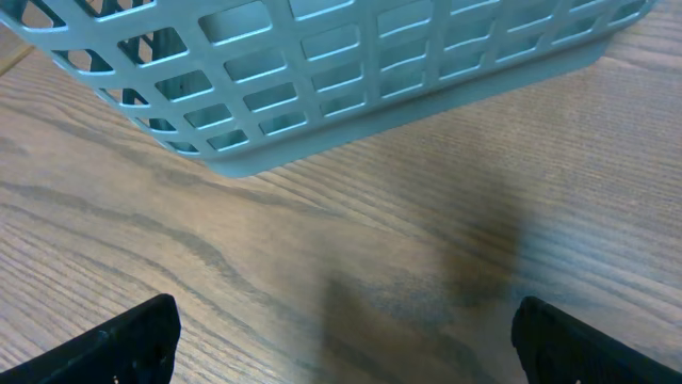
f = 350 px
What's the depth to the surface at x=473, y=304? About 182 millimetres from the camera.
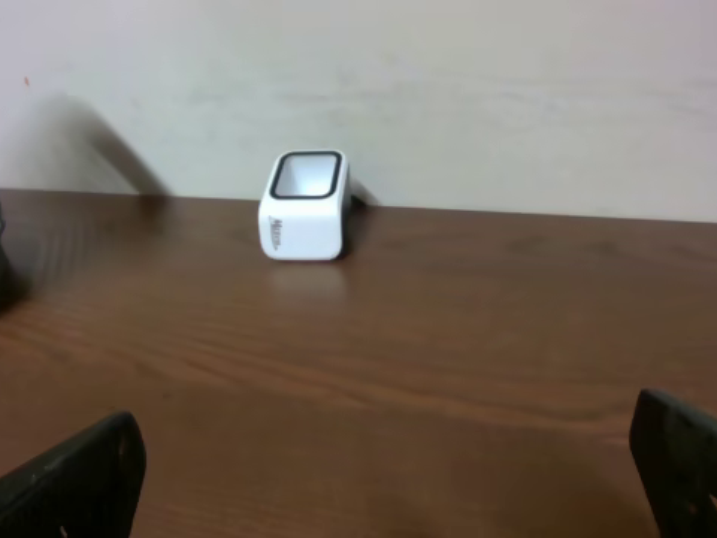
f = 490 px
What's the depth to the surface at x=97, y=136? About 709 millimetres from the camera.
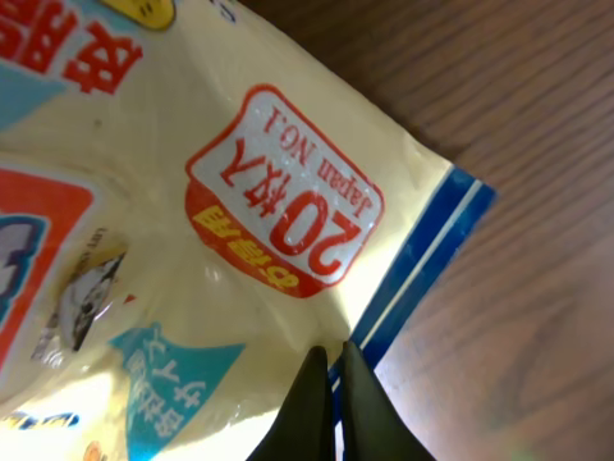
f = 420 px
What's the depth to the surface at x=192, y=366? About 111 millimetres from the camera.
